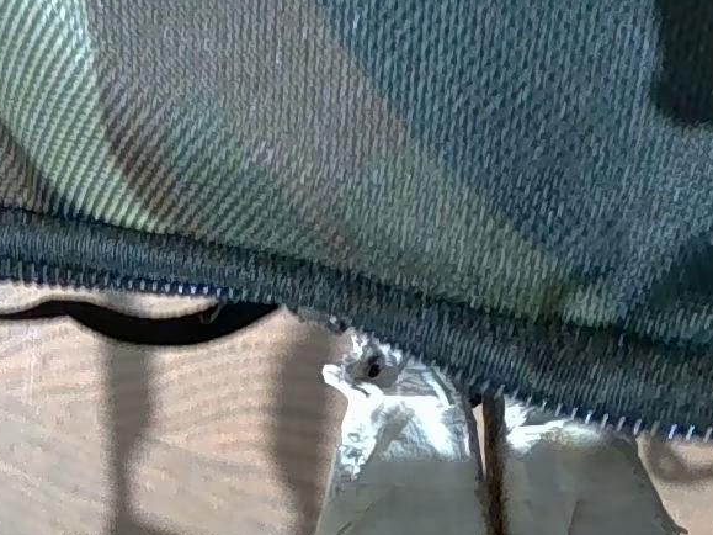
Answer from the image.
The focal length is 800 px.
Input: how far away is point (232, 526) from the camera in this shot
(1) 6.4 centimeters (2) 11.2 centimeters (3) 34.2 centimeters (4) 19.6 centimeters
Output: 3
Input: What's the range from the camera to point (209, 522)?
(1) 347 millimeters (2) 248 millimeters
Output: 1
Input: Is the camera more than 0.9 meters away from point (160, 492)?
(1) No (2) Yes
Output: 1
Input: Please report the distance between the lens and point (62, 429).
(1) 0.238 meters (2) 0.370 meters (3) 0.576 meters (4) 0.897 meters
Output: 2
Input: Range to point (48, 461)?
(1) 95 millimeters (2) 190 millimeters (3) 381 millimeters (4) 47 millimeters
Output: 3
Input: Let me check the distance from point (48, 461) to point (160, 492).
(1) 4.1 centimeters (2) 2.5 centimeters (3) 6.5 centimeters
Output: 3
